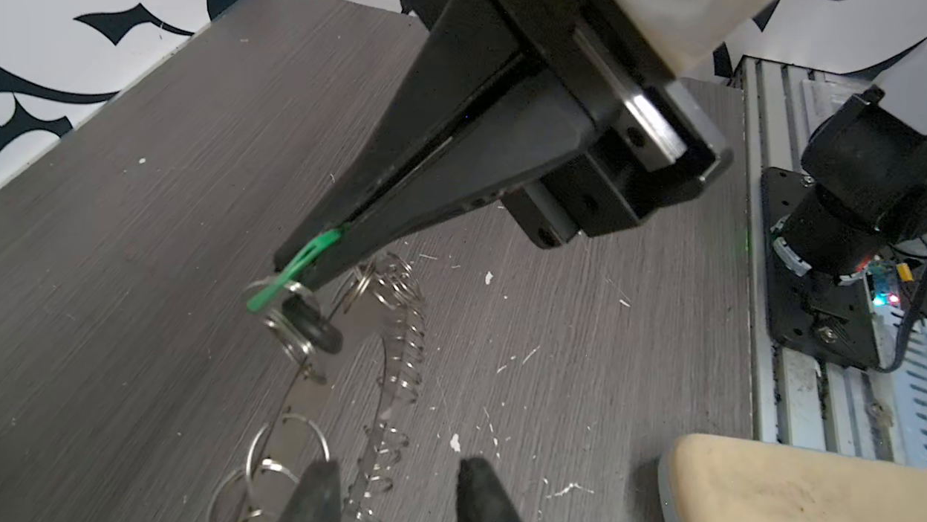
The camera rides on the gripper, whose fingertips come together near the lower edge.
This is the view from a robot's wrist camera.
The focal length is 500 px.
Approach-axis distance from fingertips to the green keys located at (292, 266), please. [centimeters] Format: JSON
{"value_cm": 3.9}
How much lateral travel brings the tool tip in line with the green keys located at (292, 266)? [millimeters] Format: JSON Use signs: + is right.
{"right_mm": -23}
